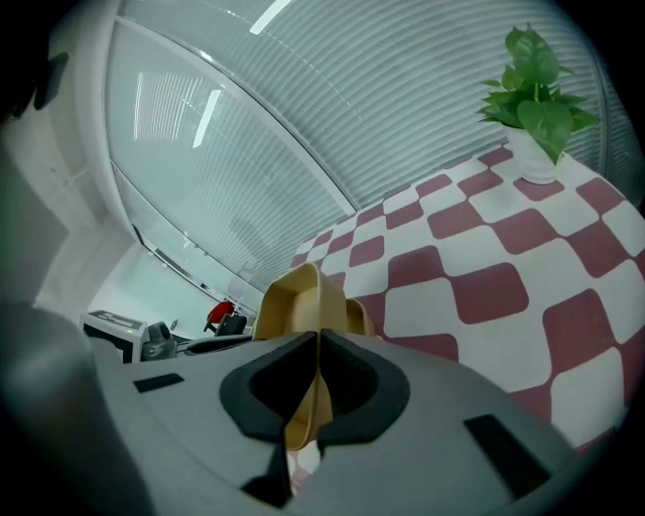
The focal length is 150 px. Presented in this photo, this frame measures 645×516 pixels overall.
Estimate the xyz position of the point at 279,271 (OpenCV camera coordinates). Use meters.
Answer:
(-0.266, 0.109, 0.940)

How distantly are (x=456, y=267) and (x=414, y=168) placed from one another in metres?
0.324

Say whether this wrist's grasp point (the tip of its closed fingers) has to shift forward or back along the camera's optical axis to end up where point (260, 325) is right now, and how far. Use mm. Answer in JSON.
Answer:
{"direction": "forward", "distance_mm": 59}

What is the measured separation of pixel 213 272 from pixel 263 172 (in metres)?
1.230

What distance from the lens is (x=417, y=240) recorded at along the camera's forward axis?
237 millimetres

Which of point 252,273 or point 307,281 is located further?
point 252,273

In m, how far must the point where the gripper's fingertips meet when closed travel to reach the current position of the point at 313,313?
0.054

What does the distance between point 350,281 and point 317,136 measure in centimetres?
39.0

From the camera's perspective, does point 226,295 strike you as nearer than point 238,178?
No

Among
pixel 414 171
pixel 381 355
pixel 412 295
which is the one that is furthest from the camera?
pixel 414 171

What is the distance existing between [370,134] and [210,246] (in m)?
1.139

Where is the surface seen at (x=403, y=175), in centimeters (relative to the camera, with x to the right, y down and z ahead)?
(23.1, -22.2, 37.2)

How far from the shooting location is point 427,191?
0.949ft

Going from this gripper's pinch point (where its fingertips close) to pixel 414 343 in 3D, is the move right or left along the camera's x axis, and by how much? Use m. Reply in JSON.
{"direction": "right", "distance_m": 0.114}

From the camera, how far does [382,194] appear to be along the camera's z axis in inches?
16.97

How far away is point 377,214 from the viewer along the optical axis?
1.242ft

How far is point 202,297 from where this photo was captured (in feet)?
7.060

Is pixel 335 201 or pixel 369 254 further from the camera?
pixel 335 201

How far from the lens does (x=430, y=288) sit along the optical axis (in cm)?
17.2

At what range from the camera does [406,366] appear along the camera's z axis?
5.7cm

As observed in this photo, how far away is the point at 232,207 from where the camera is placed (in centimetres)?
62.8

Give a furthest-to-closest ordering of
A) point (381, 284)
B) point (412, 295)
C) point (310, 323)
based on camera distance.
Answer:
point (381, 284)
point (412, 295)
point (310, 323)

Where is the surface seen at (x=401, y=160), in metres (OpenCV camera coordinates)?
(0.215, -0.253, 0.345)

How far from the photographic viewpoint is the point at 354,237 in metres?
0.385

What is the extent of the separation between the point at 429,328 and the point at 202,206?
3.215 ft

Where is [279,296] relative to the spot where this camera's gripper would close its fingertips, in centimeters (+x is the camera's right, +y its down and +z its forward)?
(-4.8, 0.2, 8.4)
